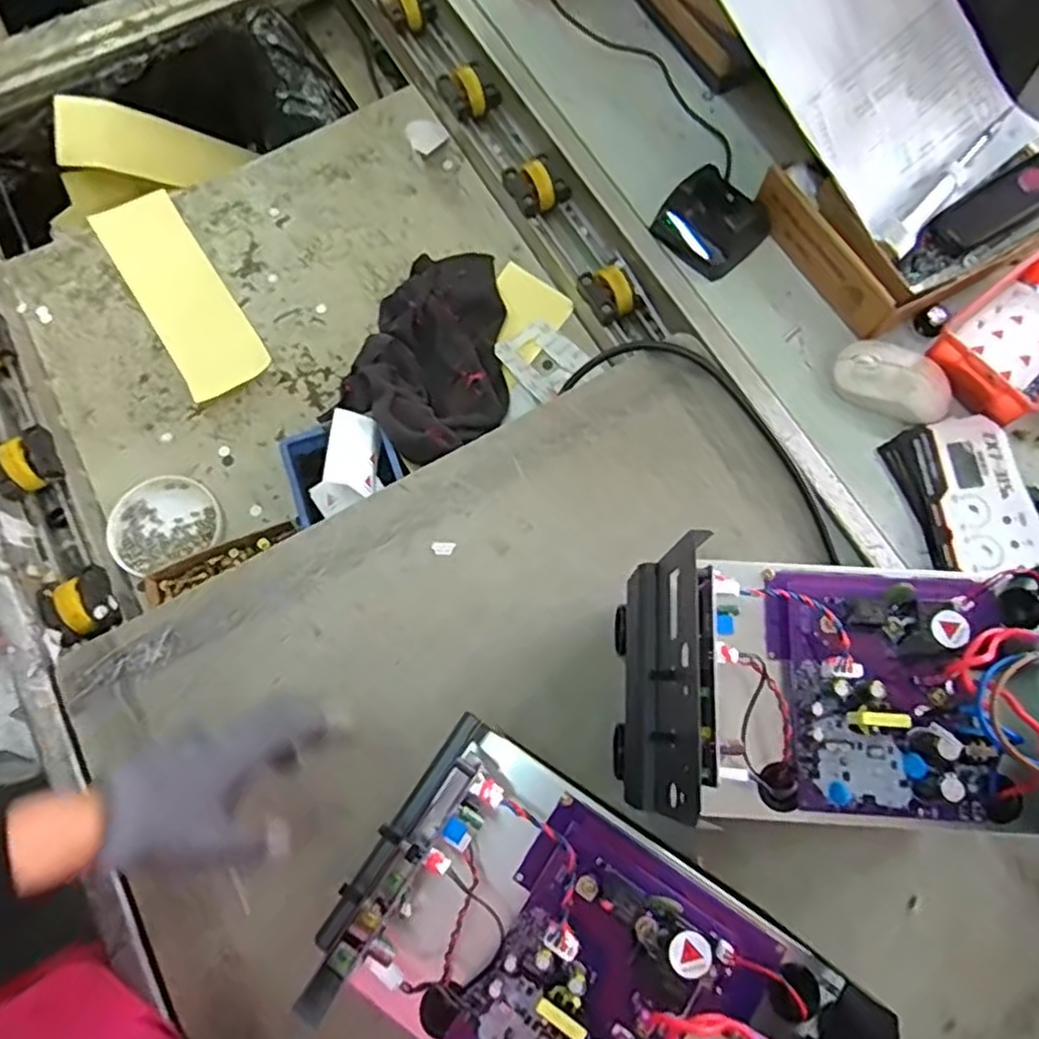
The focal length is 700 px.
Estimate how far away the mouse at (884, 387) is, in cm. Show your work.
Edges: (834, 360), (951, 406)
Real size ≈ 10.7 cm
Size in pixels = √((951 − 834)² + (406 − 360)²) = 126 px
Depth = focal length × real size ÷ size in pixels = 700 × 10.7 ÷ 126 = 59.4 cm
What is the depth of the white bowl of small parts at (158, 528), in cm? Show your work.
Edges: (107, 548), (215, 498)
Real size ≈ 11.2 cm
Size in pixels = √((215 − 107)² + (548 − 498)²) = 119 px
Depth = focal length × real size ÷ size in pixels = 700 × 11.2 ÷ 119 = 65.9 cm
